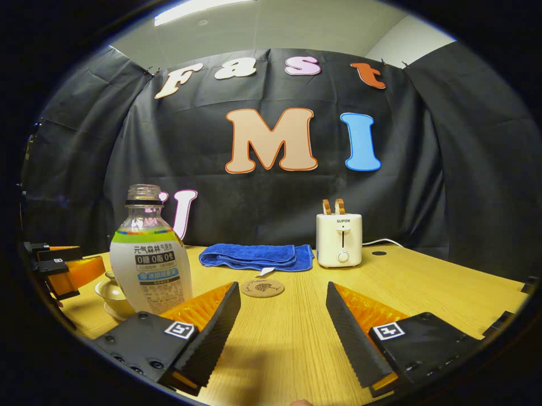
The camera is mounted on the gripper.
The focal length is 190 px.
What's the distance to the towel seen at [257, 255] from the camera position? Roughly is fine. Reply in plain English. The towel seen at [257, 255] lies at roughly 529 mm from the camera.
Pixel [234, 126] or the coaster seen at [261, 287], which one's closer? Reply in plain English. Measured from the camera, the closer of the coaster seen at [261, 287] and pixel [234, 126] is the coaster seen at [261, 287].
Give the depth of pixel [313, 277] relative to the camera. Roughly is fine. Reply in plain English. Measured from the camera, pixel [313, 277] is 408 mm away.
